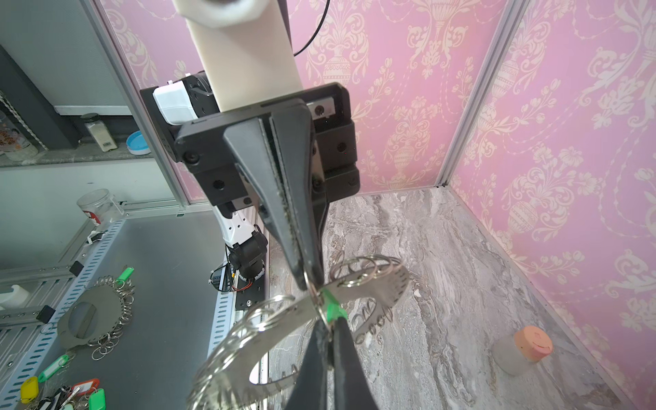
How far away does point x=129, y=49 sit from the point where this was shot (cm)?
54.9 centimeters

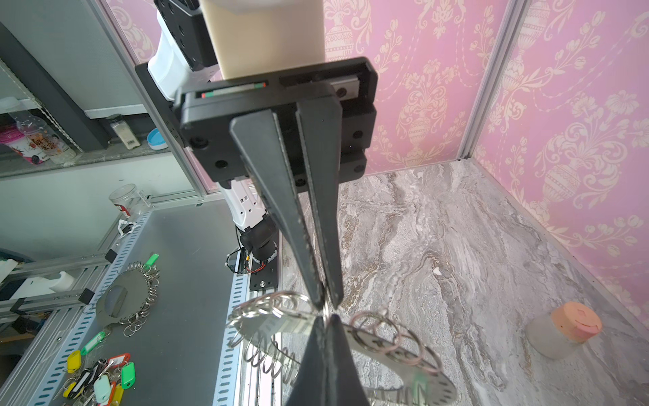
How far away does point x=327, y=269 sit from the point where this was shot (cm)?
8.9 centimeters

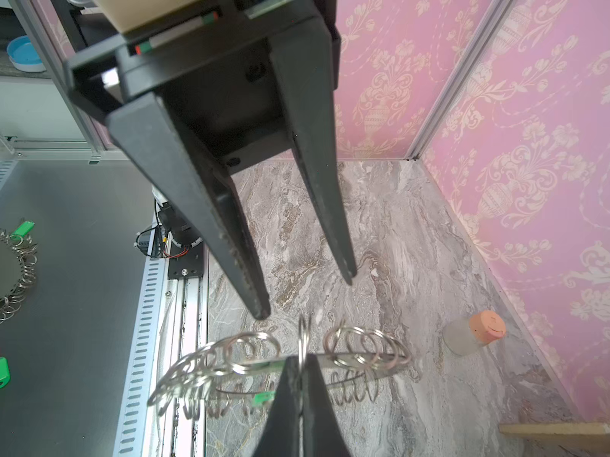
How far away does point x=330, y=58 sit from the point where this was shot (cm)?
8.4 centimeters

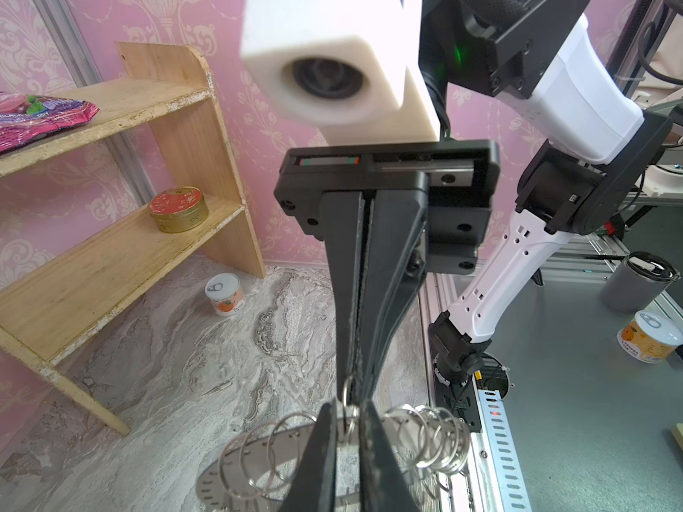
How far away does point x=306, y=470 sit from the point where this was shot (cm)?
6.7 centimeters

